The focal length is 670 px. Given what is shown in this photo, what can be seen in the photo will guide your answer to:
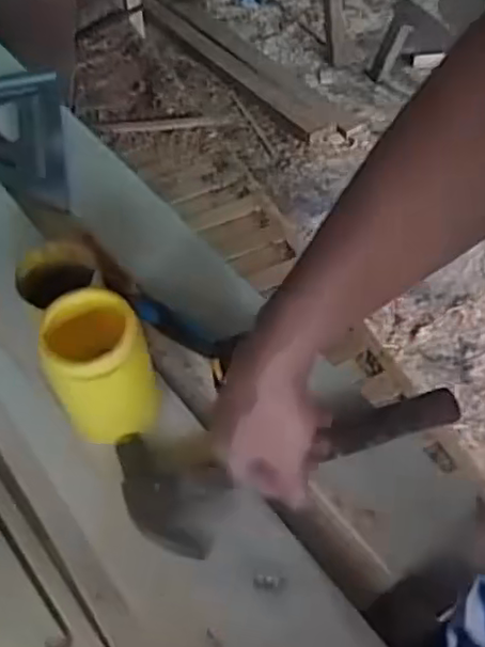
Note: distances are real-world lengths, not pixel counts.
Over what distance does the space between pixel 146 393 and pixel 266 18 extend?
212.5 centimetres

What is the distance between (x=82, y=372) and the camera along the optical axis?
1.860 feet

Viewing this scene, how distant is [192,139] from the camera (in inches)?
54.63

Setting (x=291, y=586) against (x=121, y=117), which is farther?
(x=121, y=117)

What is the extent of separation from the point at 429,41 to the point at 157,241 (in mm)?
1737

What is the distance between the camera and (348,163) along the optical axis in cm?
197.2

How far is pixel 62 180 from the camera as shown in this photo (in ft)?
3.001

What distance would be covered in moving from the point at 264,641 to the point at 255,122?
177.6 centimetres

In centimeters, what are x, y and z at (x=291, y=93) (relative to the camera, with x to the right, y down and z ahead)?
(15.9, -75.6, 219.6)

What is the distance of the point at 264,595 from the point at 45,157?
65.6cm

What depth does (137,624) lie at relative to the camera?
60.4cm

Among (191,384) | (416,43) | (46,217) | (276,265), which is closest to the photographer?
(191,384)

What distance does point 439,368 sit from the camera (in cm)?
158.7

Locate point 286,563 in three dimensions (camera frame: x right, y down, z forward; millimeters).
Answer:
(39, 212, 602)

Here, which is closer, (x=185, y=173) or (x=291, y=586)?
(x=291, y=586)

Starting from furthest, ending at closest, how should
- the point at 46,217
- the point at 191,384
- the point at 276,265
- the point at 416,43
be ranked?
the point at 416,43
the point at 276,265
the point at 46,217
the point at 191,384

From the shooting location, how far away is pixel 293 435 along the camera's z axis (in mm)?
450

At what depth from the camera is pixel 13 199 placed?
88.5cm

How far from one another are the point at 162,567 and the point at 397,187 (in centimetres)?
40.2

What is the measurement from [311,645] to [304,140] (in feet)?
5.556

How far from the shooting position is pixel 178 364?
75.3cm

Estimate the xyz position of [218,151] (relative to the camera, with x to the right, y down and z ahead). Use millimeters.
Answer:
(-49, -353, 1367)

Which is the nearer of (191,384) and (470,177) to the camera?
(470,177)
